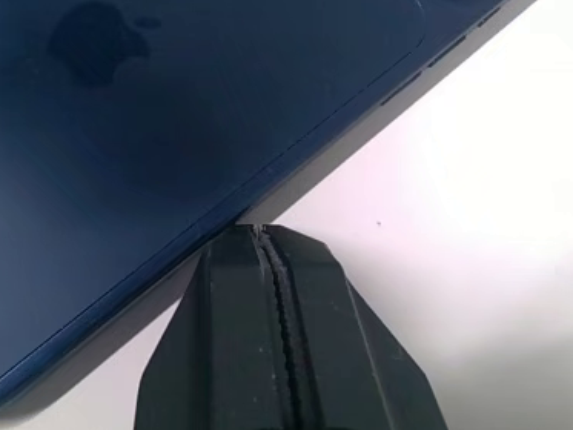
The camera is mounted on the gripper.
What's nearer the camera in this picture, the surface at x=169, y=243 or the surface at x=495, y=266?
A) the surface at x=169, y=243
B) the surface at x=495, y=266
A
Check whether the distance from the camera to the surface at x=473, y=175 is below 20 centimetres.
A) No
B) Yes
B
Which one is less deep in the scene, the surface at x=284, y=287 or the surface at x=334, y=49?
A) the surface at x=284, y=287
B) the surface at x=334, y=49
A
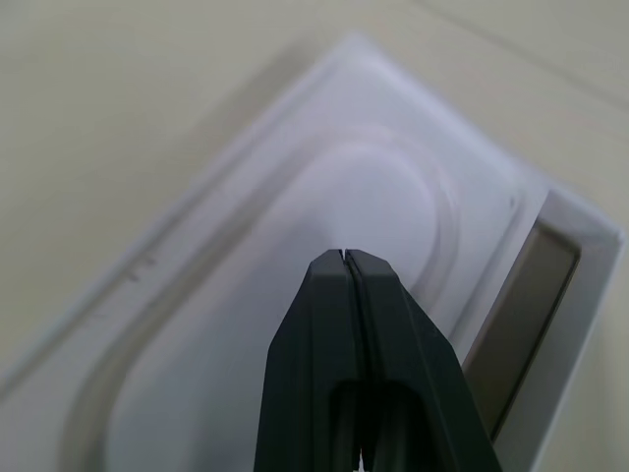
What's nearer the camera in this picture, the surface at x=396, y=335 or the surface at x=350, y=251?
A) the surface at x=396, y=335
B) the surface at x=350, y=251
A
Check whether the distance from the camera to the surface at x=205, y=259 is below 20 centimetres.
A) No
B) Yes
B
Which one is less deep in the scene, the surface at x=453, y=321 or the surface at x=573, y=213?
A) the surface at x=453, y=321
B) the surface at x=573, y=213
A
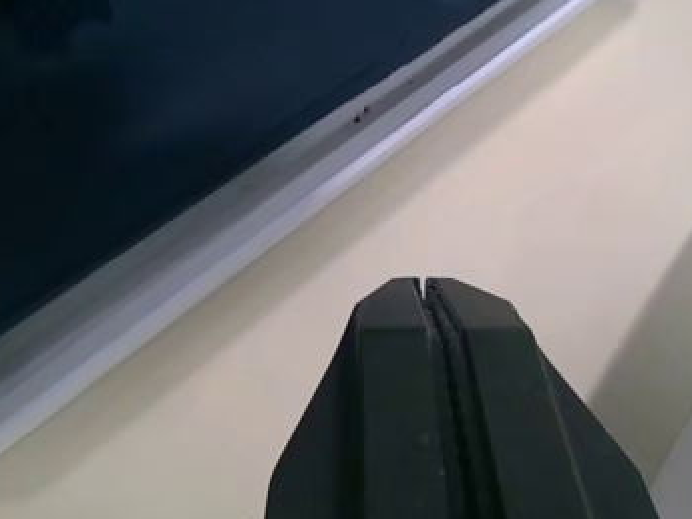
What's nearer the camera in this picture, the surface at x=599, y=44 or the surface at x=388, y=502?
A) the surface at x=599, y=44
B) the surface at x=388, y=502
B
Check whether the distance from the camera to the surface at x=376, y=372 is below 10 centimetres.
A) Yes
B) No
A
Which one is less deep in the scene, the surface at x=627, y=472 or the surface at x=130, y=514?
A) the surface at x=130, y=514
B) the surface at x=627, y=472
B
